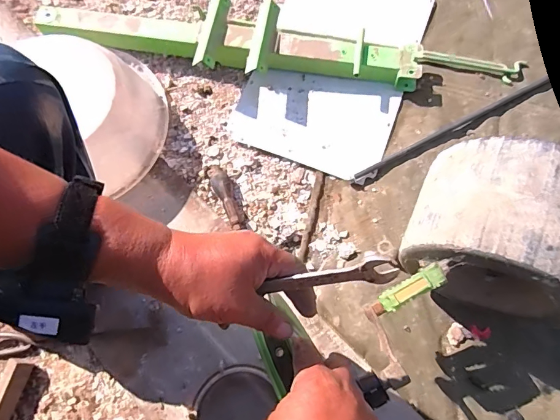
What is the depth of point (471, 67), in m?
0.784
